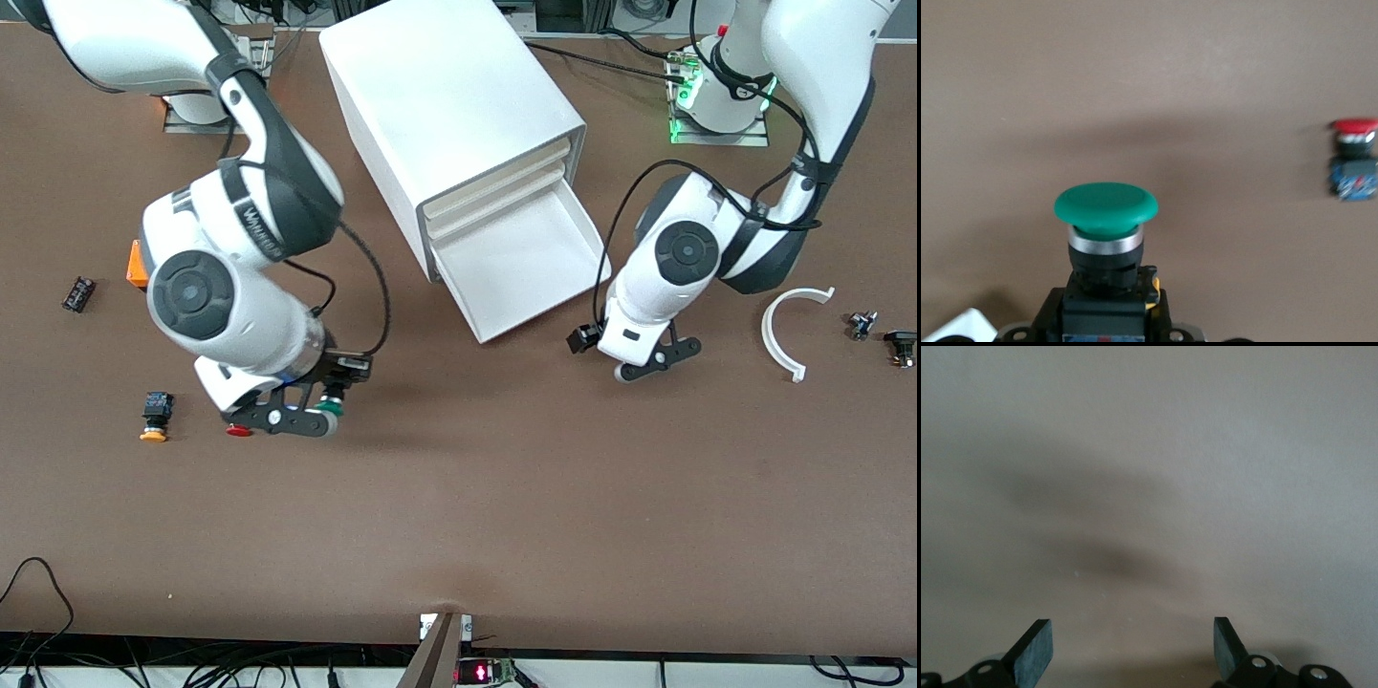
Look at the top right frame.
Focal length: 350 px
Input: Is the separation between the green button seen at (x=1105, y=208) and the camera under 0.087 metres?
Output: No.
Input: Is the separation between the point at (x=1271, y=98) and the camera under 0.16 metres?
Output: No.
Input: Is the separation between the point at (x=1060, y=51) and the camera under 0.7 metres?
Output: Yes.
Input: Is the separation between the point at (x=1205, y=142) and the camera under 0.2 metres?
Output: No.
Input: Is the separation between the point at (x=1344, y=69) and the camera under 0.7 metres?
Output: Yes.
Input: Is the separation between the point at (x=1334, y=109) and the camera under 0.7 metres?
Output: Yes.
